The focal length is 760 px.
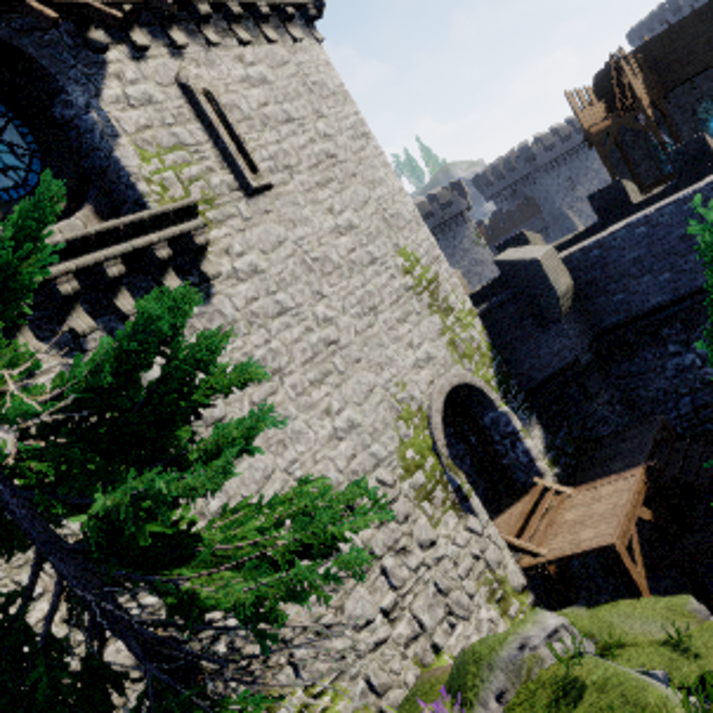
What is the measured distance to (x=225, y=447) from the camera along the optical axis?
20.1 ft

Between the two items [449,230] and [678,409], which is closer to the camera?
[678,409]

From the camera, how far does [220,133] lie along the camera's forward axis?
15.4m

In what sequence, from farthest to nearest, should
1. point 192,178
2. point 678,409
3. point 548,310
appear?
1. point 678,409
2. point 548,310
3. point 192,178

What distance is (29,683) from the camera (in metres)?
6.29

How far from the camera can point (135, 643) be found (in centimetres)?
673

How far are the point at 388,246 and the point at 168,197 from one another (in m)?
5.90

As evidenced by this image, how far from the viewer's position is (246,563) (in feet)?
21.9

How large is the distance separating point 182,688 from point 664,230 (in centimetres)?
1783

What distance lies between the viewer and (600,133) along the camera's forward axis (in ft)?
121

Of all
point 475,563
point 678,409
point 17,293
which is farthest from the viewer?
point 678,409

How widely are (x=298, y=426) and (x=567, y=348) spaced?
980cm

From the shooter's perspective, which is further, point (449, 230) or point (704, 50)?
point (449, 230)

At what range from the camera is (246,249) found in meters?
14.9

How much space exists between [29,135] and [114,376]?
857 centimetres

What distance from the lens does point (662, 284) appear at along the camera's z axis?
20.5 meters

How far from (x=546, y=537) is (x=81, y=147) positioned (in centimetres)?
1238

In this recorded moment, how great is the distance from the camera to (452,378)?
17929mm

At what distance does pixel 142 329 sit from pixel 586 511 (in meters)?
13.5

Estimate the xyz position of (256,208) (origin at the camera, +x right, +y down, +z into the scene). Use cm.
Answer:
(-187, -295, 1549)

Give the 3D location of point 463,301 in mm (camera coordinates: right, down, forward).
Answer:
(2954, -1490, 19869)

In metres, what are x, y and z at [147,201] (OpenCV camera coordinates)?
(-3.39, -2.62, 13.40)

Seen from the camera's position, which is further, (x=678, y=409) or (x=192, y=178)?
(x=678, y=409)
